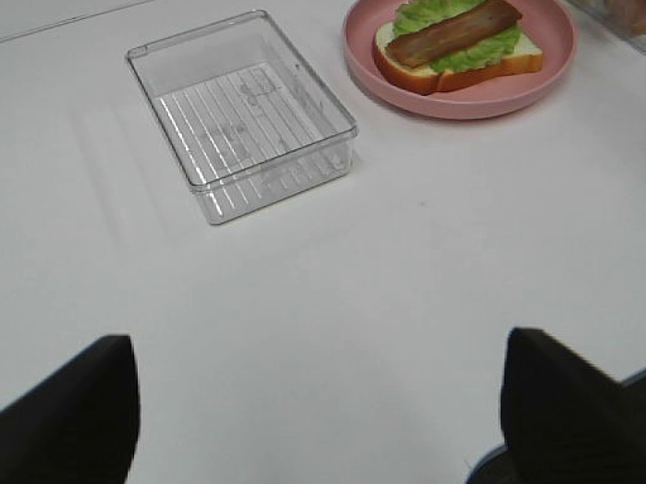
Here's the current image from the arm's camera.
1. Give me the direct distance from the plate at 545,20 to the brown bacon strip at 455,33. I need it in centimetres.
~10.1 centimetres
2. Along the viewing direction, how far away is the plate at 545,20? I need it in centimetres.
The plate at 545,20 sits about 59.0 centimetres away.
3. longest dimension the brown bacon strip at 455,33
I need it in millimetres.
That's around 121 millimetres.
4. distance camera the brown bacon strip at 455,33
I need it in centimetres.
Looks like 55.3 centimetres.
